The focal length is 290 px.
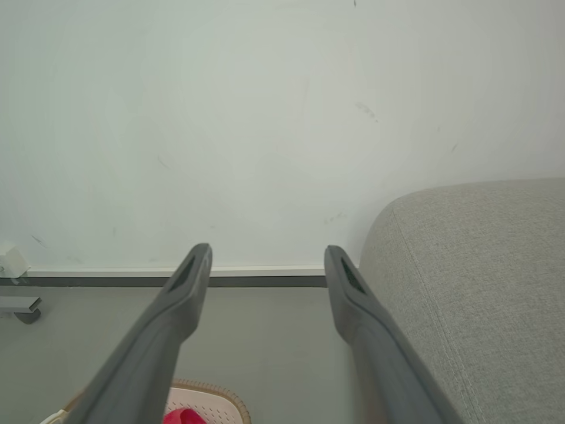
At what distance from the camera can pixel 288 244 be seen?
69.5 centimetres

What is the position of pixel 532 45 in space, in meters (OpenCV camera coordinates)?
(0.391, -0.261, 0.456)

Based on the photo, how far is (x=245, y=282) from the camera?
2.516 ft

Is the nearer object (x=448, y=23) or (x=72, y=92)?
(x=448, y=23)

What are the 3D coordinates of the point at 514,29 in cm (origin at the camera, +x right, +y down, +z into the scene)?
(35.6, -28.0, 44.9)

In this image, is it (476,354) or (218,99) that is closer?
(476,354)

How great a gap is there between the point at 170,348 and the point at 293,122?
52.7cm

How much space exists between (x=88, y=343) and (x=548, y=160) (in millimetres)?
1075

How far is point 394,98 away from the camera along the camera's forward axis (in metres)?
0.517

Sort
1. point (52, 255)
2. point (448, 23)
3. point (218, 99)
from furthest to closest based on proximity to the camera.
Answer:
point (52, 255)
point (218, 99)
point (448, 23)

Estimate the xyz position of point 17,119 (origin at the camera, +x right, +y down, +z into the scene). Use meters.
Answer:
(-0.584, -0.207, 0.600)

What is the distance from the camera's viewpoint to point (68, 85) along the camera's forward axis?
1.827ft

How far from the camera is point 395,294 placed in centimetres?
32.9

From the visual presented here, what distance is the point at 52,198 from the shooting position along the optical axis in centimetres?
69.8

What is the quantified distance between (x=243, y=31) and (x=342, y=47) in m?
0.164

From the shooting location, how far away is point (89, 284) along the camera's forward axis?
83.4 cm

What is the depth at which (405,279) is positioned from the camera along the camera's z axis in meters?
0.325

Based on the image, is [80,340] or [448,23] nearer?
[448,23]

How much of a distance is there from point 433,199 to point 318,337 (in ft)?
1.267

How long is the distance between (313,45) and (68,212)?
0.704 metres

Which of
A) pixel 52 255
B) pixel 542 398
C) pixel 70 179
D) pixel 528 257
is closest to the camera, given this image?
pixel 542 398

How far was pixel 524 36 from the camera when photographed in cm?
45.2

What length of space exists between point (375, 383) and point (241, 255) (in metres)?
0.683
